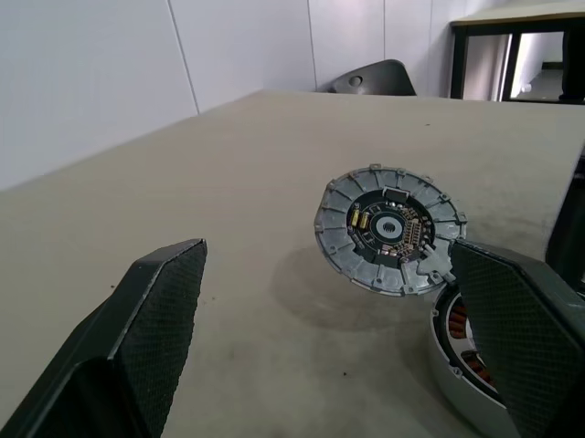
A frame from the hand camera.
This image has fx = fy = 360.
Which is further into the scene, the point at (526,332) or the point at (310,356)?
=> The point at (310,356).
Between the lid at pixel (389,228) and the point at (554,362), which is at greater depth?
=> The lid at pixel (389,228).
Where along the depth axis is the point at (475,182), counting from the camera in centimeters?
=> ~32.3 centimeters.
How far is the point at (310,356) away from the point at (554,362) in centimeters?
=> ~13.9 centimeters.
